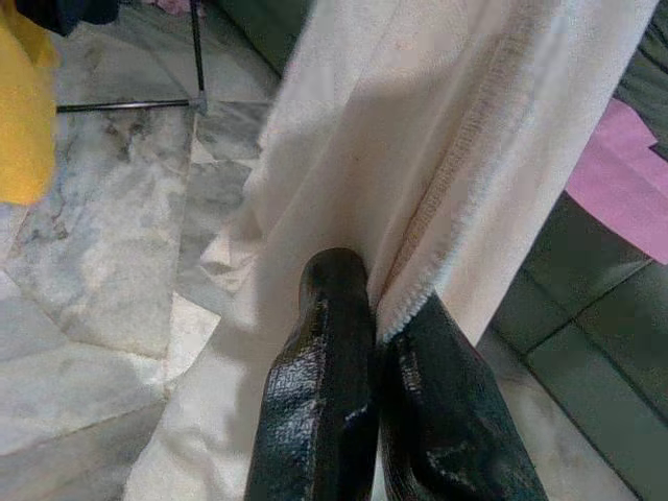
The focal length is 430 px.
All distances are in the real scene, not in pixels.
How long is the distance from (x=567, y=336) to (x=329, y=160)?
87.6 centimetres

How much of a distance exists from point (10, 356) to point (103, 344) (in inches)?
5.24

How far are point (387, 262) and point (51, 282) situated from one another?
2.900 feet

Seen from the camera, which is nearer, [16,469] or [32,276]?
[16,469]

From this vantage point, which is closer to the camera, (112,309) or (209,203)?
(112,309)

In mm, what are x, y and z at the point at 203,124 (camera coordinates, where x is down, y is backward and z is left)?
(-358, -1191, 380)

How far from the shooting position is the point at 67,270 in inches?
31.30

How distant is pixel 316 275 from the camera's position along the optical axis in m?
0.08

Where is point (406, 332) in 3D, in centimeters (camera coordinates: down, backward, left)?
(1.2, -6.4, -1.1)

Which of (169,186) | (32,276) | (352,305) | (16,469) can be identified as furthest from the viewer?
(169,186)

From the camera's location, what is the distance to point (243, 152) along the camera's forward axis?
1162mm

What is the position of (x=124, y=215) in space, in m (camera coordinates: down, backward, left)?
(-0.076, -0.910, 0.460)

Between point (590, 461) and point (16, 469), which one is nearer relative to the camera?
point (16, 469)

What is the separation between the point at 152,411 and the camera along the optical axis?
2.249 ft

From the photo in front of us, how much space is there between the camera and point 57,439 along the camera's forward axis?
0.62 metres

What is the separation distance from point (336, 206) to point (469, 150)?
0.05 meters

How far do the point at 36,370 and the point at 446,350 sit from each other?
81.3 cm

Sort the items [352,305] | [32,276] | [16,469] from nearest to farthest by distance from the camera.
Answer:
[352,305]
[16,469]
[32,276]

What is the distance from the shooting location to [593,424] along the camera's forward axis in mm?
846

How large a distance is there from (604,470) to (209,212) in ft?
3.35

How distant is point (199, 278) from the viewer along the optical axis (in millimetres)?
864

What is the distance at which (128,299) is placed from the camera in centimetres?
79.3

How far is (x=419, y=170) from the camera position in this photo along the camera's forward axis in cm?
6.8
